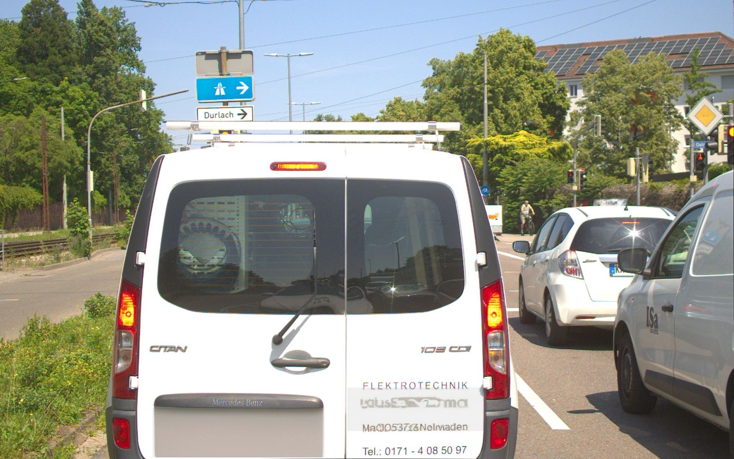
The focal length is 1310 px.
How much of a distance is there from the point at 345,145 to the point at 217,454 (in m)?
1.73

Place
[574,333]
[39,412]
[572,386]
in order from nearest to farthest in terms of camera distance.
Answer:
[39,412]
[572,386]
[574,333]

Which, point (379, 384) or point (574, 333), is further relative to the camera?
point (574, 333)

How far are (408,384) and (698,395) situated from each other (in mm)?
3187

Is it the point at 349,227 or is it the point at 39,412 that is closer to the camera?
the point at 349,227

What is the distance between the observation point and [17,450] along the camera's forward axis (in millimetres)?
7117

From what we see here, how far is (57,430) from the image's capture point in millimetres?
7706

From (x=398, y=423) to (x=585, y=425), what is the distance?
14.1ft

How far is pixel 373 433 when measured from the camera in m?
5.25

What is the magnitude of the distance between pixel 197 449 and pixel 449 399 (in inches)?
41.8

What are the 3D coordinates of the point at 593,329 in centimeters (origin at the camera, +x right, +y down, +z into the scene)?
(243, 110, 1389)

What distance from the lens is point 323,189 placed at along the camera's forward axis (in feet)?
17.4

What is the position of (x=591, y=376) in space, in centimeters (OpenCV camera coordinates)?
(204, 136, 1181)

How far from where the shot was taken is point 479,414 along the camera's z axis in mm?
5322

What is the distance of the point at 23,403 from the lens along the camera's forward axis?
811cm

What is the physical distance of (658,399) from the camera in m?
9.32

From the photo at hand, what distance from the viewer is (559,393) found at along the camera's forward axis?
10777mm

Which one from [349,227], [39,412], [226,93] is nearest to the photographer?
[349,227]

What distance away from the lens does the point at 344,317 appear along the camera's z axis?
525cm

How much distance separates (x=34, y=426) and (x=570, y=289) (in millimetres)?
7259

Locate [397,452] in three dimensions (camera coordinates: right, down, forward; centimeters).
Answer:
(13, 90, 524)

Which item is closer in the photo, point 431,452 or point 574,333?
point 431,452

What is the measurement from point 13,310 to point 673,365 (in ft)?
45.5
